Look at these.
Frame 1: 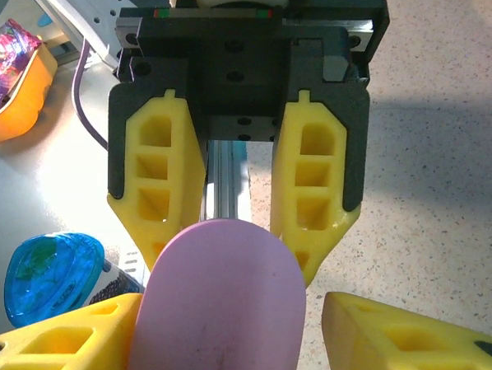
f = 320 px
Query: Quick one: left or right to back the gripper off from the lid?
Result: right
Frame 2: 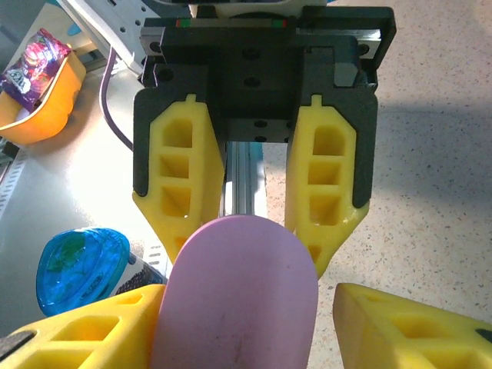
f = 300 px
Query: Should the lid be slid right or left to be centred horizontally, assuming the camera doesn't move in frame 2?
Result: right
